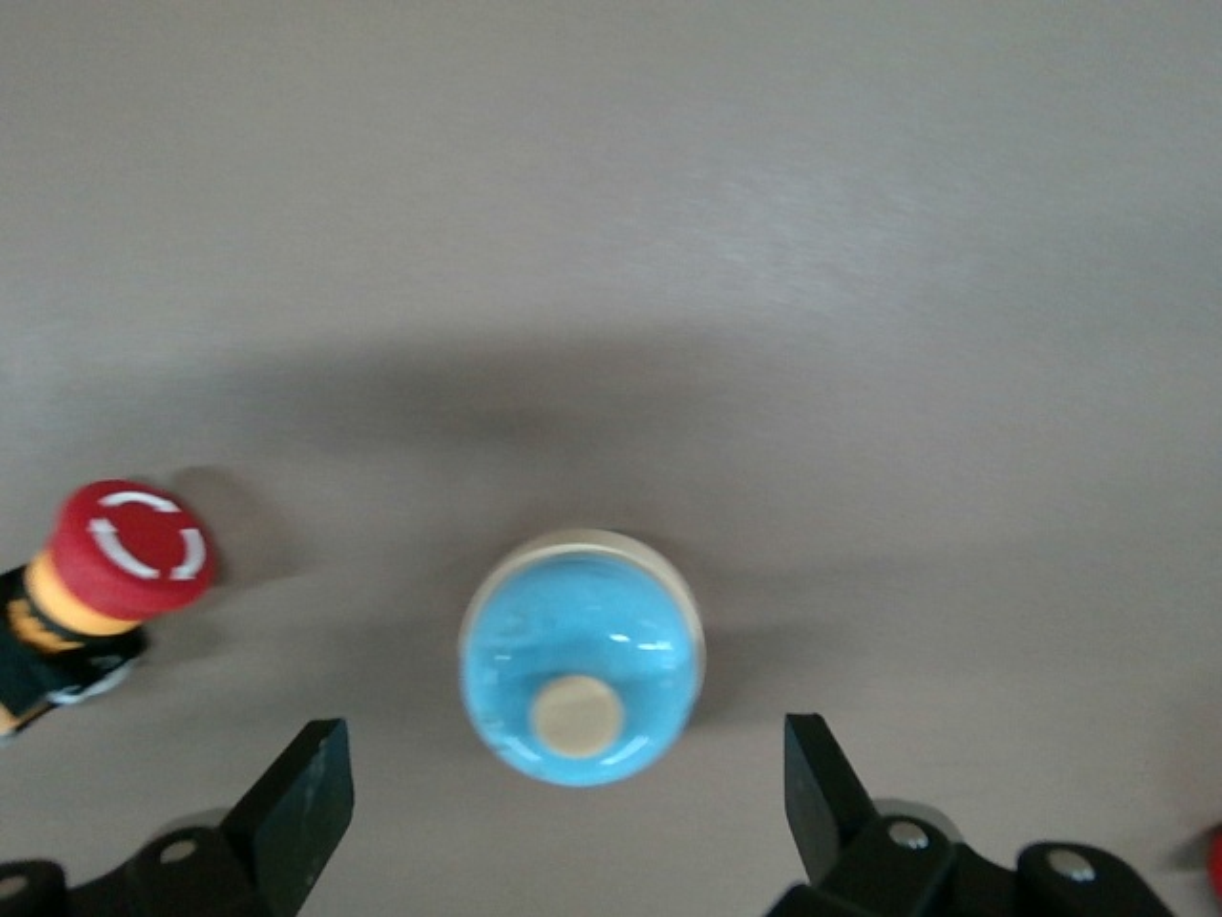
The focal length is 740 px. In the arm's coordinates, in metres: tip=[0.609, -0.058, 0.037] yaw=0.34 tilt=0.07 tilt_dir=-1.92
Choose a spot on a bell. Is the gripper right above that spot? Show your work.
Bell: at (579, 654)
Spot straight below the gripper: (570, 713)
Gap right in the image ≈ 0.002 m
Gap up in the image ≈ 0.013 m
Image right, in the arm's axes = (cos(yaw), sin(yaw)) = (cos(0.34), sin(0.34)) = (0.943, 0.333)
Image up, in the arm's axes = (-sin(yaw), cos(yaw)) = (-0.333, 0.943)
Move = gap right × image right + gap up × image up = 0.002 × (0.943, 0.333) + 0.013 × (-0.333, 0.943) = (-0.002, 0.013) m
Target = tip + move = (0.609, -0.058) + (-0.002, 0.013) = (0.607, -0.045) m
Distance to move = √((-0.002)² + 0.013²) = 0.013 m
Lined up (within 0.02 m)? 0.013 < 0.02, so yes
